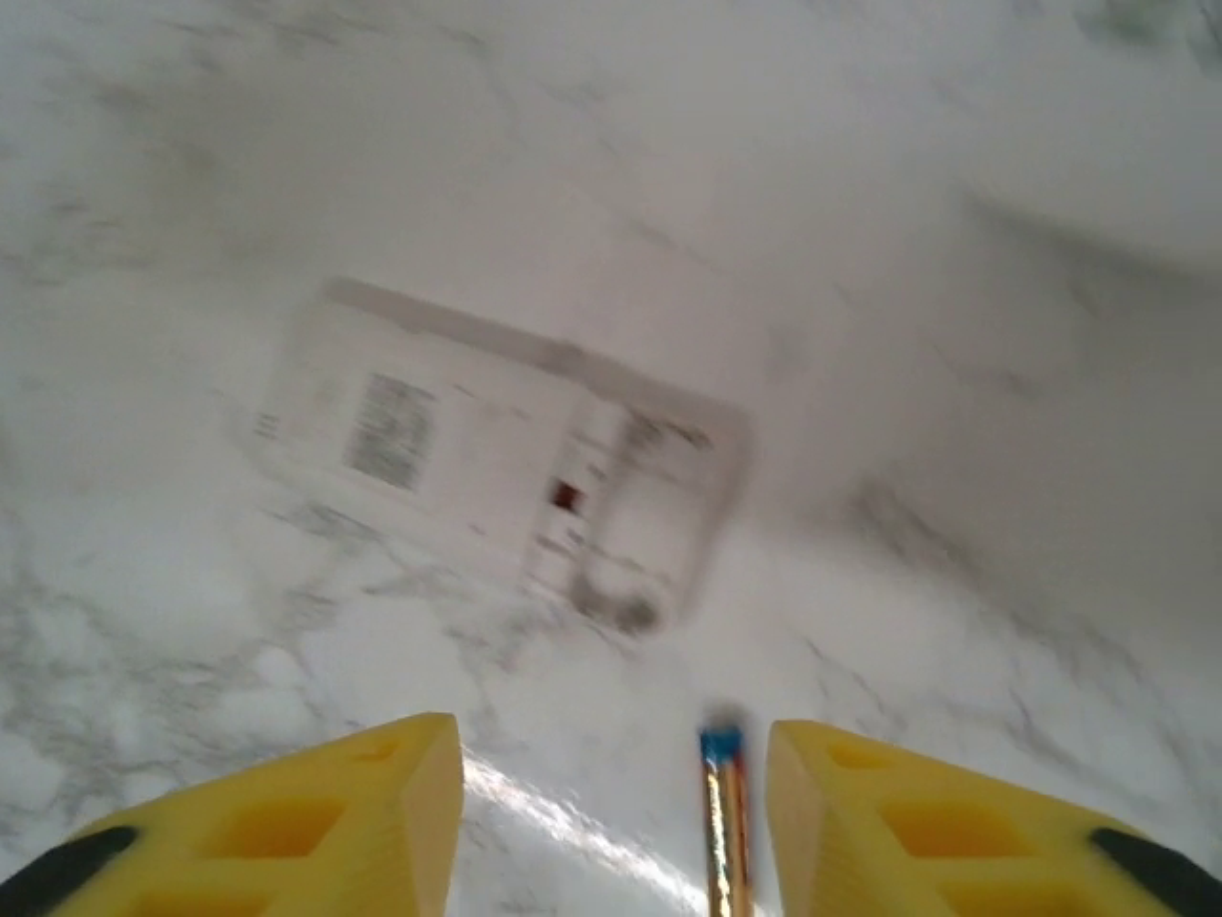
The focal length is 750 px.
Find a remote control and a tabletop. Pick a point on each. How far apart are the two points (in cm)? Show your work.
Remote control: at (501, 455), depth ≈ 18.0 cm
Tabletop: at (955, 287), depth ≈ 16.7 cm
Gap in the image plane ≈ 11.0 cm
Depth gap = 18.0 - 16.7 = 1.3 cm
Distance = √(gap in the image plane² + depth gap²) = √(11.0² + 1.3²) = 11.1 cm
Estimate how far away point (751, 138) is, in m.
0.18
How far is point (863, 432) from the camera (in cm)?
17.1
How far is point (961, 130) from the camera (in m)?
0.17
